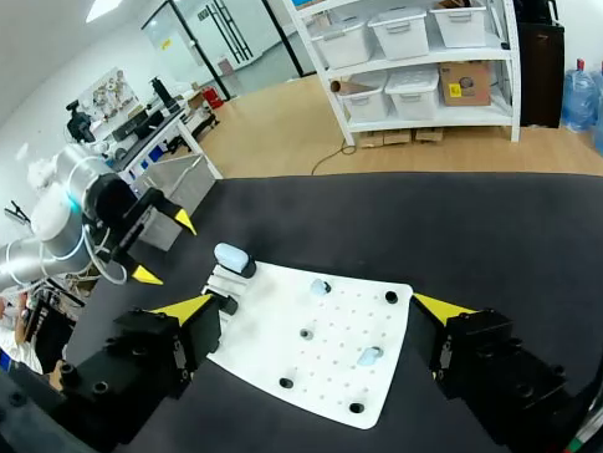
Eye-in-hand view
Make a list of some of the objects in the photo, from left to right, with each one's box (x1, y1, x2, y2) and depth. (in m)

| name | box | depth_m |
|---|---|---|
| white pegboard | [206, 263, 413, 429] | 0.248 |
| light blue plastic piece | [214, 243, 250, 274] | 0.323 |
| light blue plastic piece | [311, 279, 331, 296] | 0.295 |
| white plastic bin | [312, 17, 372, 68] | 1.223 |
| white metal shelf | [326, 32, 511, 78] | 1.088 |
| white plastic bin | [341, 71, 392, 122] | 1.540 |
| white metal shelf | [348, 90, 513, 133] | 1.250 |
| cardboard box | [357, 132, 384, 148] | 1.718 |
| light blue plastic piece | [358, 347, 383, 366] | 0.225 |
| white plastic bin | [368, 7, 429, 60] | 1.049 |
| cardboard box | [384, 129, 412, 146] | 1.610 |
| white plastic bin | [385, 66, 439, 119] | 1.313 |
| cardboard box | [415, 127, 444, 142] | 1.533 |
| white plastic bin | [430, 6, 487, 49] | 0.954 |
| cardboard box | [439, 61, 491, 106] | 1.253 |

